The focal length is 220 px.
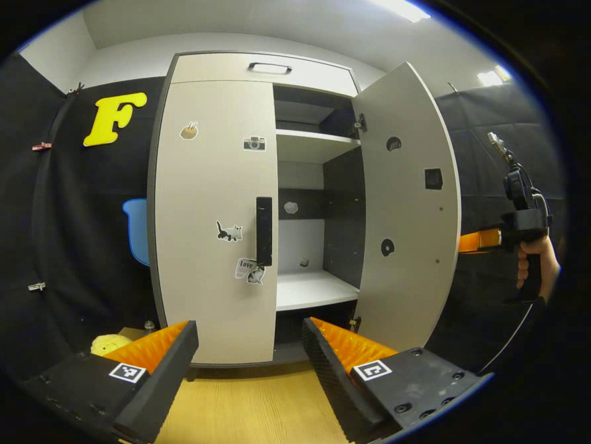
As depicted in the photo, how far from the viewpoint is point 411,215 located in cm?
36.8

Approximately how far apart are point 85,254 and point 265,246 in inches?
32.12

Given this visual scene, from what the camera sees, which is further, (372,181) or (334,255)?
(334,255)

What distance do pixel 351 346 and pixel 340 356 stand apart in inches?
0.48

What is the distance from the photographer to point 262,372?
0.52m

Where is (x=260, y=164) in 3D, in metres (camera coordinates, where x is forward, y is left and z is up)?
(0.414, 0.068, 0.133)

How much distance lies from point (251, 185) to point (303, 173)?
387 mm

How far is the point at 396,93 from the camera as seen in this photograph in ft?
1.09

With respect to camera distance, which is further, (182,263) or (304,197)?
(304,197)

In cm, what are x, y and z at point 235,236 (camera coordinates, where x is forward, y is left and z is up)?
(40.6, 11.9, -3.4)

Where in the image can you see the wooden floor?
(249, 413)

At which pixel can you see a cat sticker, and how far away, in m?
(227,230), 0.400 m

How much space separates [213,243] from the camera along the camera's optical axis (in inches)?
15.47

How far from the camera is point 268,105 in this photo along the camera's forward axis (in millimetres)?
415

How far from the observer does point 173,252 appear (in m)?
0.37

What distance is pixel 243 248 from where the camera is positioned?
0.41m

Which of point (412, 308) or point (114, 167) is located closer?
point (412, 308)

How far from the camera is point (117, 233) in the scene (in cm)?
60.4

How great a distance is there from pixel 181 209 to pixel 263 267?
8.52 inches
